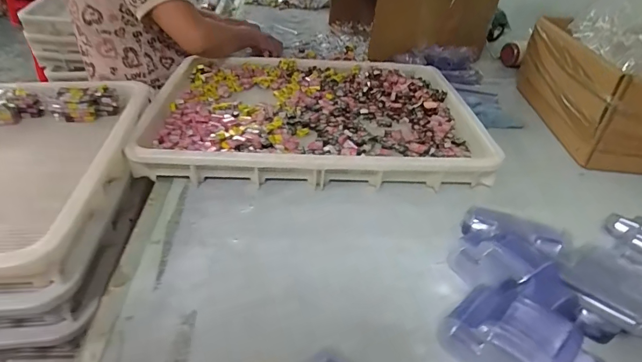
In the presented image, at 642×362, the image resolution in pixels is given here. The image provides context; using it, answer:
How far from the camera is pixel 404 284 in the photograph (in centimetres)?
51.6

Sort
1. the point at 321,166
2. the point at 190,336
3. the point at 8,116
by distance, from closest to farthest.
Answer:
the point at 190,336 → the point at 321,166 → the point at 8,116

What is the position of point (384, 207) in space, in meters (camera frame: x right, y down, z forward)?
(0.102, 0.042, 0.651)

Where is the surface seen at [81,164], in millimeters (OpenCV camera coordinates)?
(-386, -26, 648)

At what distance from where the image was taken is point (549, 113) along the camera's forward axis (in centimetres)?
94.4

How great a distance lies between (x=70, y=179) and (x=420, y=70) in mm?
817

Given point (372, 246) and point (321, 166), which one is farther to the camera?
point (321, 166)

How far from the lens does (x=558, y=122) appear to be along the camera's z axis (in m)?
0.906

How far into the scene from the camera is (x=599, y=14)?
0.908 meters

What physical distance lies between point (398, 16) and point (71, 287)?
1.094 meters

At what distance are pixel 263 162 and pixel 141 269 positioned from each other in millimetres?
231

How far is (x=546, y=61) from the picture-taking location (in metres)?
0.990

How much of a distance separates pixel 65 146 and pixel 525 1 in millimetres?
1756

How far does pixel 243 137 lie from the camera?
2.445 feet

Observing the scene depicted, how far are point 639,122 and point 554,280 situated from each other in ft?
1.509

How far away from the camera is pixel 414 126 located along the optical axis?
2.708 ft

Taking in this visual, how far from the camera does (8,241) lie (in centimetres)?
50.6

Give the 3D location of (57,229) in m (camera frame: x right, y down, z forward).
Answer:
(-0.300, 0.055, 0.457)

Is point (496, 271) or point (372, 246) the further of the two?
point (372, 246)

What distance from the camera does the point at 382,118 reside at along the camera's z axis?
33.99 inches

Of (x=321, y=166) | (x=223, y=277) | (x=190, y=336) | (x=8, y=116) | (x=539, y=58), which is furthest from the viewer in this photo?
(x=539, y=58)

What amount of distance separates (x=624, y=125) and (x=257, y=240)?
68.7 cm

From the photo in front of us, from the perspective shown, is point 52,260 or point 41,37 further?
point 41,37
